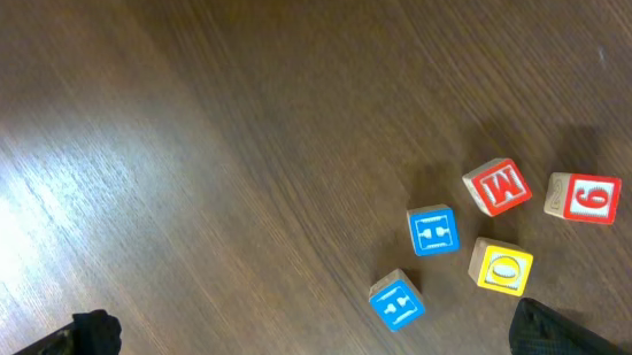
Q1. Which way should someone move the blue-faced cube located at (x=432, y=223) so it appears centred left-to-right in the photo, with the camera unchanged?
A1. Left.

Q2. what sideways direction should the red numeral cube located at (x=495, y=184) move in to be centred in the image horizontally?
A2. Left.

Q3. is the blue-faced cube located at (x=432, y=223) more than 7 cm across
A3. No.

